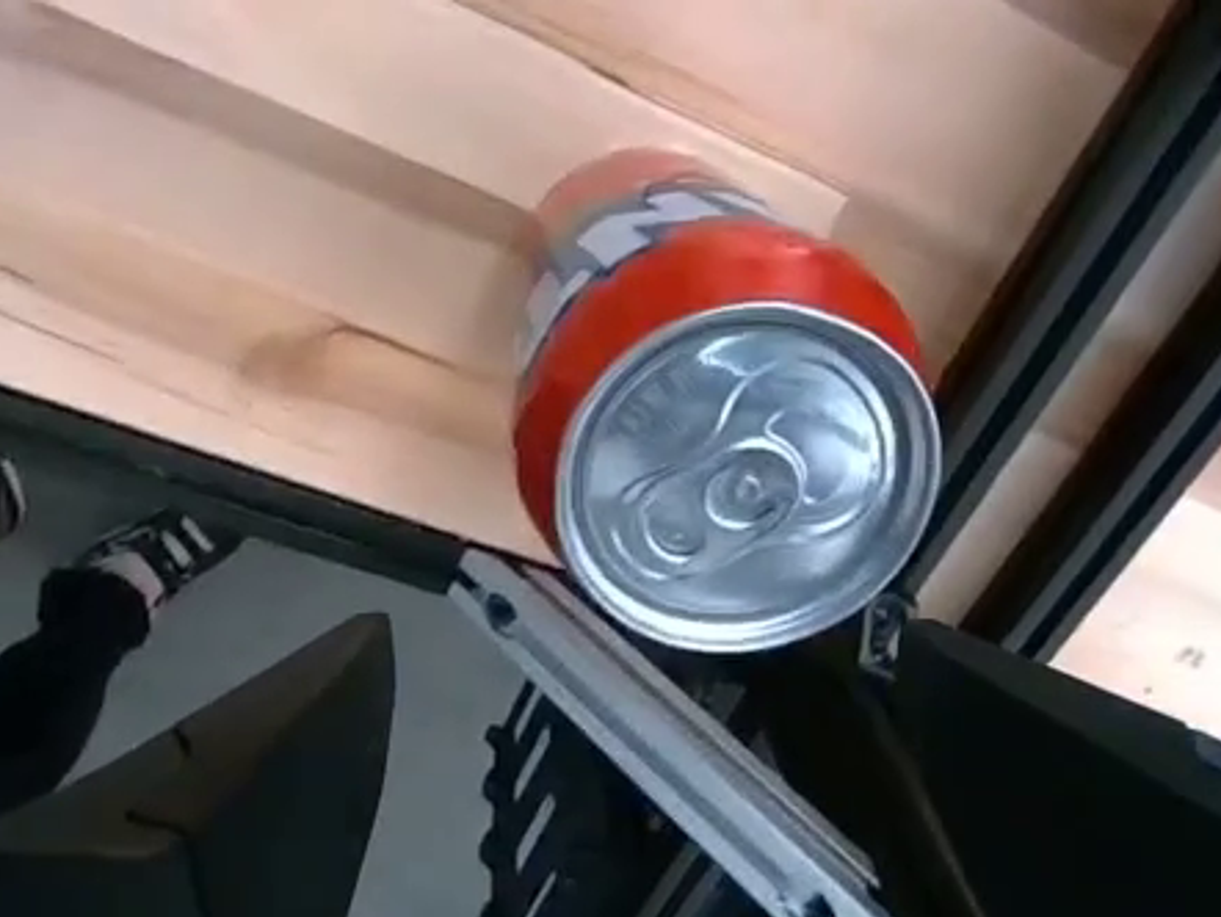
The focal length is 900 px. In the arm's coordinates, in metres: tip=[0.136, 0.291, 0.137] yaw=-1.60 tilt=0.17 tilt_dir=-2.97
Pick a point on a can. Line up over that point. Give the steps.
Can: at (727, 432)
Going straight down, the gripper lands at: (652, 555)
Gap right in the image ≈ 0.009 m
Gap up in the image ≈ 0.018 m
Image right, in the arm's axes = (cos(yaw), sin(yaw)) = (cos(-1.60), sin(-1.60)) = (-0.029, -1.000)
Image up, in the arm's axes = (-sin(yaw), cos(yaw)) = (1.000, -0.029)
Move = gap right × image right + gap up × image up = 0.009 × (-0.029, -1.000) + 0.018 × (1.000, -0.029) = (0.018, -0.010) m
Target = tip + move = (0.136, 0.291) + (0.018, -0.010) = (0.154, 0.281) m
Distance to move = √(0.018² + (-0.010)²) = 0.021 m
Lined up before the move (within 0.02 m)? 0.021 ≥ 0.02, so no
